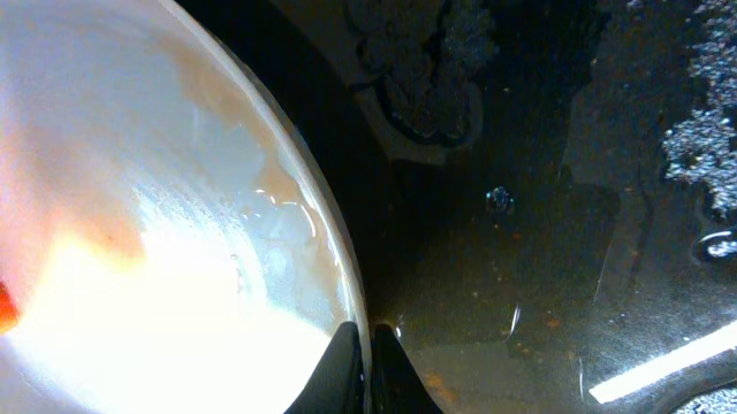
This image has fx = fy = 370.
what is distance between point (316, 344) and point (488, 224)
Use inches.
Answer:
2.3 inches
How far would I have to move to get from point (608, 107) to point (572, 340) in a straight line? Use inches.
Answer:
2.0 inches
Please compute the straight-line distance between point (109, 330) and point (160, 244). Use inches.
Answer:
1.8 inches
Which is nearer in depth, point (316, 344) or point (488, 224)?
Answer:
point (488, 224)
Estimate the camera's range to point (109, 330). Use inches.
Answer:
5.0 inches
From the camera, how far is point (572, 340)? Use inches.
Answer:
3.3 inches
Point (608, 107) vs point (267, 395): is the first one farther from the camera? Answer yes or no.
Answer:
no
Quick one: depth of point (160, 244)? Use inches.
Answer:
4.3 inches
